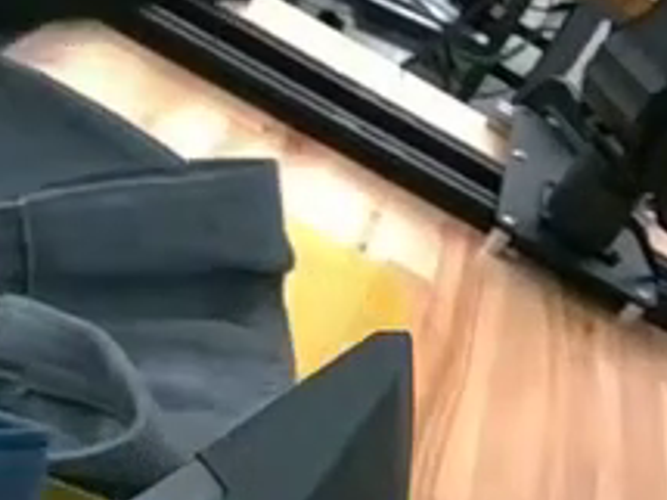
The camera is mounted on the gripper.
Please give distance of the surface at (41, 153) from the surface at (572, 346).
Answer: I get 13.6 inches.
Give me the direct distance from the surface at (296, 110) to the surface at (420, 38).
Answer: Looks like 80.9 inches.
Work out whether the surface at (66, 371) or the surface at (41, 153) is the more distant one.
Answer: The surface at (41, 153), by depth.
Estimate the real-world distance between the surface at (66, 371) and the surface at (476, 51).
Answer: That's roughly 98.5 inches.
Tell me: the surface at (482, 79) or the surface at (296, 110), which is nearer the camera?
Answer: Should be the surface at (296, 110).
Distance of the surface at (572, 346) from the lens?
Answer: I'd say 24.4 inches.
